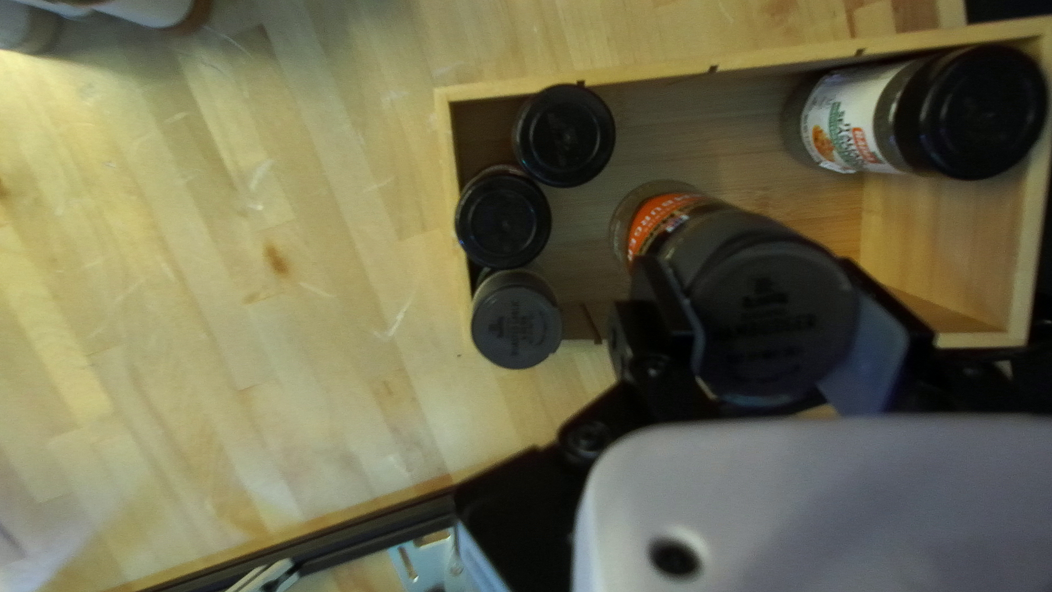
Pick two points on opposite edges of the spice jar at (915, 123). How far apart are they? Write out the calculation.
Actual size ≈ 5.3 cm
Opposite edges: (905, 60), (924, 173)
Size in pixels = sqrt((924 - 905)^2 + (173 - 60)^2) = 115 px
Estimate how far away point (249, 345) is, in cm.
39.3
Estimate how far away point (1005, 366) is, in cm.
41.1
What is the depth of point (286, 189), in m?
0.368
